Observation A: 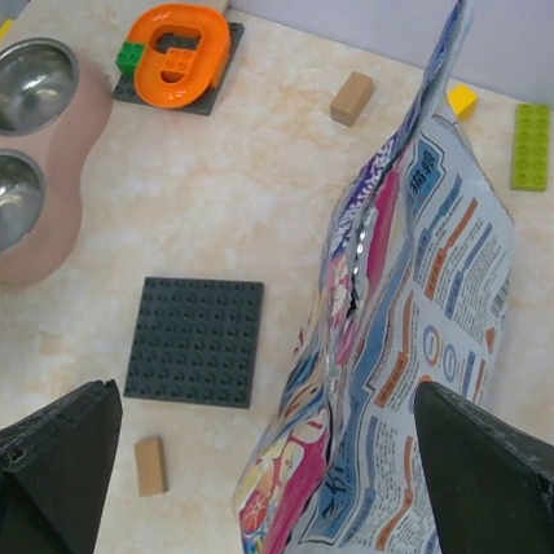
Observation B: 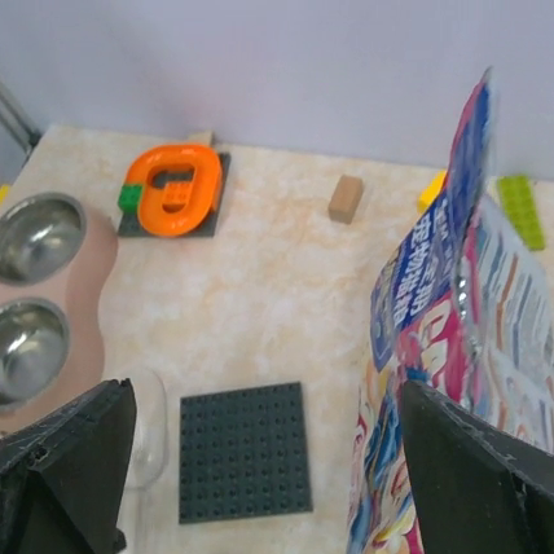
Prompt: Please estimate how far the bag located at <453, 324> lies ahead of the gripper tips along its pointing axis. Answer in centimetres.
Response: 8.4 cm

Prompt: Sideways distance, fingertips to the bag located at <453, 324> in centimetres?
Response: 8.6 cm right

